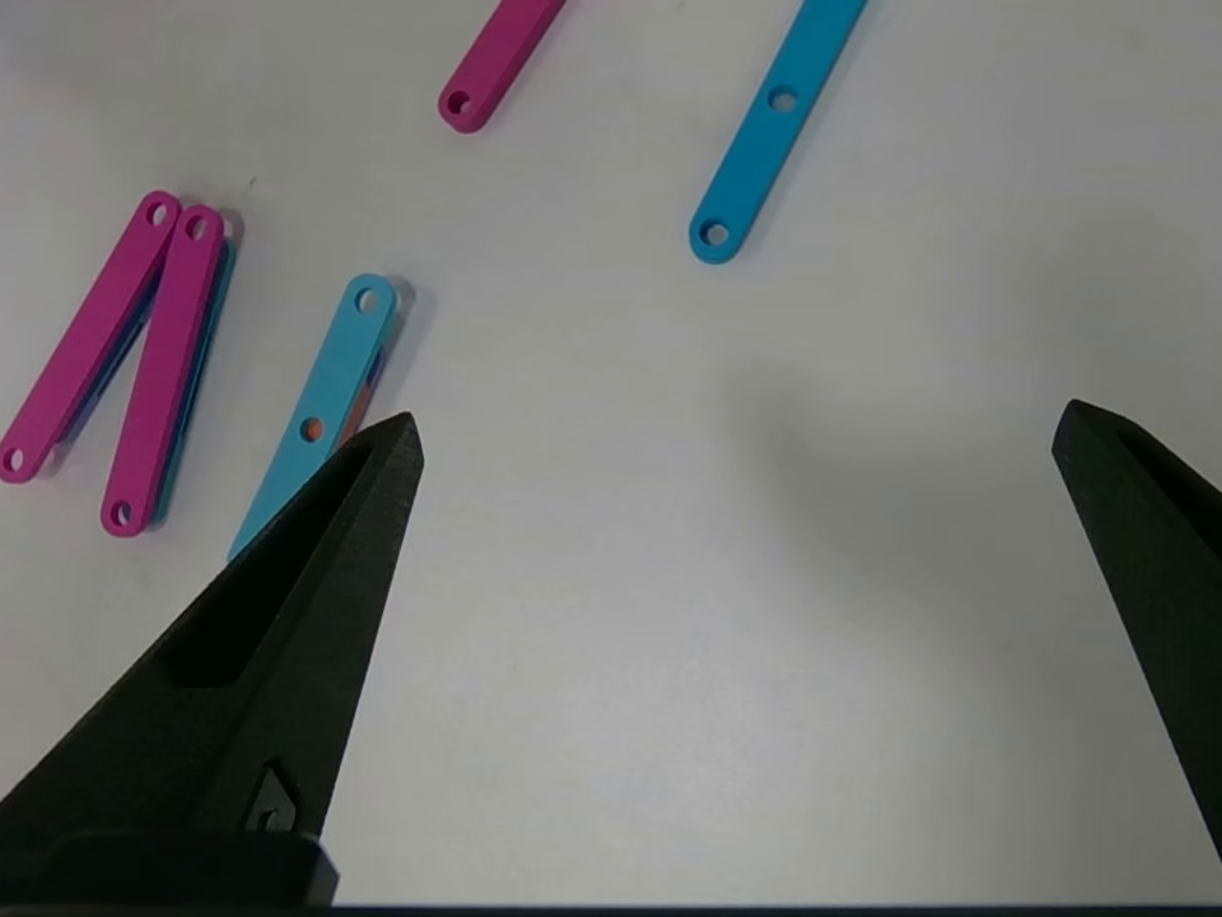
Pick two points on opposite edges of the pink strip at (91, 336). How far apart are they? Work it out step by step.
Physical size ≈ 13.0 cm
Opposite edges: (6, 482), (174, 196)
Size in pixels = √((174 - 6)² + (482 - 196)²) = 332 px
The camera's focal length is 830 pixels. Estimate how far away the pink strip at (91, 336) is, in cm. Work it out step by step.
Depth = focal length × physical size / size in pixels = 830 × 13.0 / 332 = 32.5 cm
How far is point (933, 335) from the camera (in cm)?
26.3
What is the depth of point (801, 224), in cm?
27.6
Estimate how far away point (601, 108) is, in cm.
29.7
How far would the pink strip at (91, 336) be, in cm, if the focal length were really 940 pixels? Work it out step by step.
Depth = focal length × physical size / size in pixels = 940 × 13.0 / 332 = 36.8 cm
